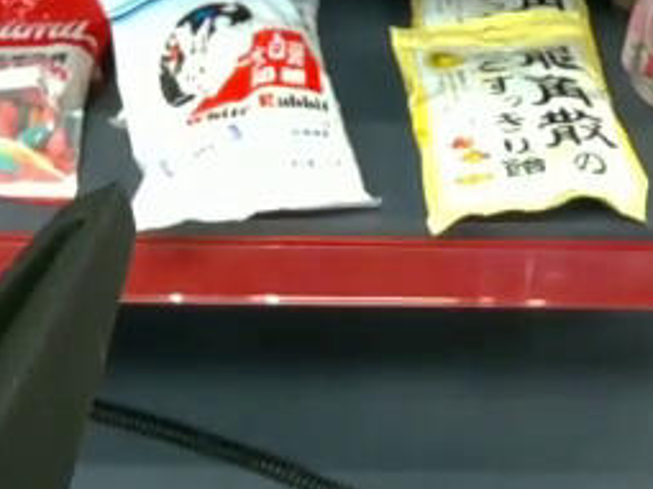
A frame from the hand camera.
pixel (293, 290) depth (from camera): 461 mm
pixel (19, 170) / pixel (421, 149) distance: 224 mm
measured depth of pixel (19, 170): 486 mm
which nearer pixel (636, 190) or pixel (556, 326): pixel (636, 190)
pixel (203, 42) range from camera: 488 mm
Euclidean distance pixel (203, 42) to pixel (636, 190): 255 mm
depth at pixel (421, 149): 480 mm
